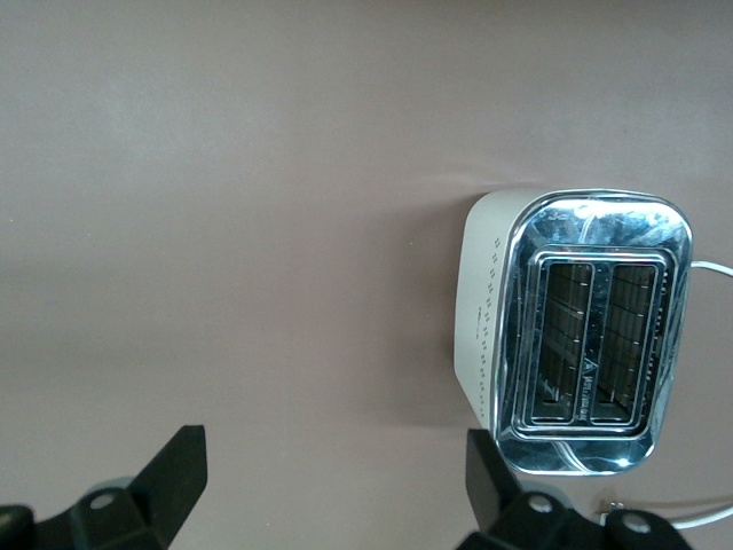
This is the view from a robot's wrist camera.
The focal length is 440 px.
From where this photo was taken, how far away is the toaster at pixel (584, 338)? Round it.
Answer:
approximately 36 cm
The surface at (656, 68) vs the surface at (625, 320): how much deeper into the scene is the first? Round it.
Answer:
approximately 11 cm
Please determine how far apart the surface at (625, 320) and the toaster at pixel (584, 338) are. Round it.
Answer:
approximately 5 cm
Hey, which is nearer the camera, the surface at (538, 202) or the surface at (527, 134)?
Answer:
the surface at (538, 202)
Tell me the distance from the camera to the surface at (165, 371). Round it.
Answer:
approximately 55 cm
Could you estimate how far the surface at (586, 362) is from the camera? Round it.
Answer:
approximately 37 cm
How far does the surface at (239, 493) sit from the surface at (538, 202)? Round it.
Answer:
approximately 52 cm
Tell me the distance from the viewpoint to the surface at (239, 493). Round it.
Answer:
approximately 58 cm
